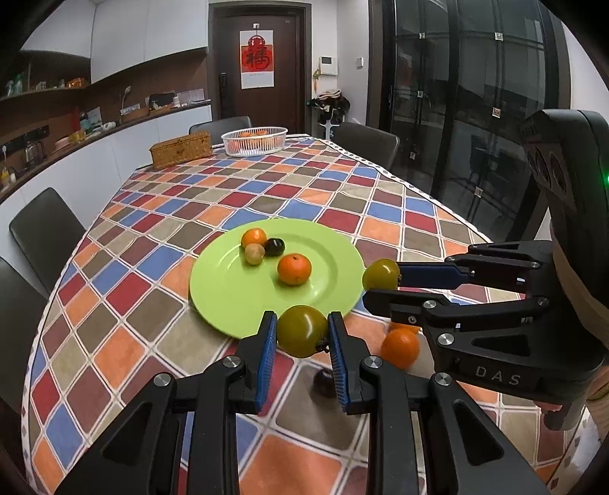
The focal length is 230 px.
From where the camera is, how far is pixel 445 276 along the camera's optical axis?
0.130m

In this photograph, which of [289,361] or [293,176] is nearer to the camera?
[289,361]

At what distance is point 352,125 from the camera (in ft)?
2.607

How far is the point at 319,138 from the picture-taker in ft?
6.866

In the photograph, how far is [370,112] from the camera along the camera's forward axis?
5.272 ft

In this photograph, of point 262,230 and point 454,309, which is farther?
point 262,230

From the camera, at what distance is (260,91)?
186.6 cm

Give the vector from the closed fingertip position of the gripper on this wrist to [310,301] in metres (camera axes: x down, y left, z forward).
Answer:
(0.013, -0.009, 0.132)

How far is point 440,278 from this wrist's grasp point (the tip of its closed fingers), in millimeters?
93

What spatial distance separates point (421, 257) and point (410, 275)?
0.214 m

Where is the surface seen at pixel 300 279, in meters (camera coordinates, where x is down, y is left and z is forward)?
(0.024, 0.002, 0.269)

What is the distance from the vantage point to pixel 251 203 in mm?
463

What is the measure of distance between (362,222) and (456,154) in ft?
4.037

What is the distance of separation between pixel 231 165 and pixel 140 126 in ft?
4.643

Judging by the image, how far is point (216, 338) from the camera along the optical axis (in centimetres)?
22.7

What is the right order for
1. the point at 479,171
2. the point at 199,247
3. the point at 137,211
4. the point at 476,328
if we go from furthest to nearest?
the point at 479,171 > the point at 137,211 > the point at 199,247 > the point at 476,328

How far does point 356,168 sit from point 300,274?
50.3 centimetres

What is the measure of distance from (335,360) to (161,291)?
0.902ft

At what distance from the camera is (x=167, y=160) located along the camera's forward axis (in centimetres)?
74.3

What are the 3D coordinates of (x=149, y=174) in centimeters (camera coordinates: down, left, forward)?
(-32.9, 59.2, 72.5)

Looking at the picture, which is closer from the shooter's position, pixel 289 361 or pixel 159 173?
pixel 289 361

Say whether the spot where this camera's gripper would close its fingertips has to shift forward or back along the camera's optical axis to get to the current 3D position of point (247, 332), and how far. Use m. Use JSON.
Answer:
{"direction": "forward", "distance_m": 0.084}

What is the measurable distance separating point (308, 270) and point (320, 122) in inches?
84.35

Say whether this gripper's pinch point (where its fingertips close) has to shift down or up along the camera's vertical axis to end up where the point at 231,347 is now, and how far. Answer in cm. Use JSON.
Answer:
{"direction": "down", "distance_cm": 5.5}

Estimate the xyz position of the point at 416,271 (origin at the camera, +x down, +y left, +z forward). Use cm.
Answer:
(0.8, -7.7, 14.3)

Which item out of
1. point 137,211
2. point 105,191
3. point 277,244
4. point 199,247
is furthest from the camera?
point 105,191

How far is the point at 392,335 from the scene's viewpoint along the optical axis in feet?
0.640
